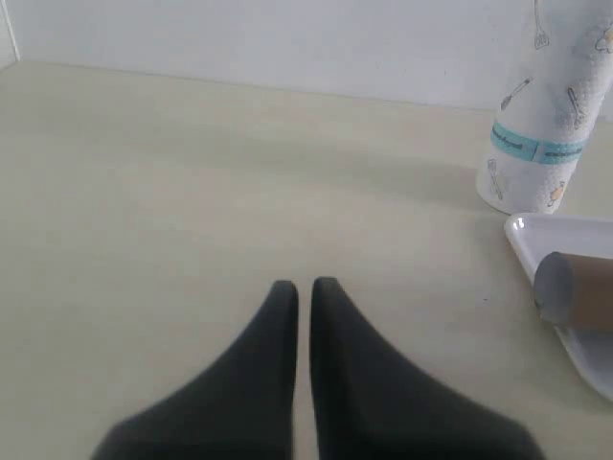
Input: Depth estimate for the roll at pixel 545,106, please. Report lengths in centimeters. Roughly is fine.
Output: Estimated at 39 centimeters.
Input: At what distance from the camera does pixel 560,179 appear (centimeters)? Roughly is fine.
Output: Roughly 42 centimeters.
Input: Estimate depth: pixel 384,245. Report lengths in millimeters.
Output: That's 384 millimeters.
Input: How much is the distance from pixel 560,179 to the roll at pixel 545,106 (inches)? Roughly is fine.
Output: Approximately 3 inches.
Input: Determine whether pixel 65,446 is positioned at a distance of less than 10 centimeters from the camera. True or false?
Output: False
